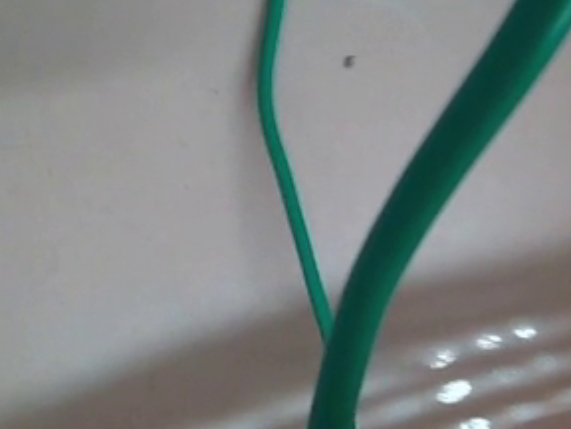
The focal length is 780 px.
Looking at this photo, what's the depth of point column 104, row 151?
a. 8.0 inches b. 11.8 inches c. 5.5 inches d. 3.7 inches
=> c. 5.5 inches
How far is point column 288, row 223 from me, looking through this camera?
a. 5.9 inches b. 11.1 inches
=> a. 5.9 inches
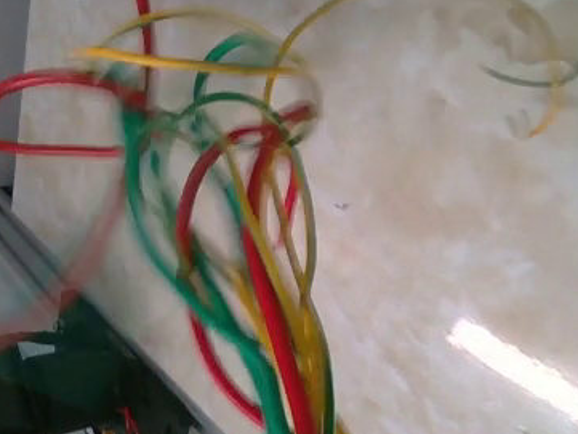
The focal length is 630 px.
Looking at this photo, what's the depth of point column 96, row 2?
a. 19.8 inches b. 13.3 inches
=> a. 19.8 inches
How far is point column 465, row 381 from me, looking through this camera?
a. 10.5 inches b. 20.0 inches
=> a. 10.5 inches
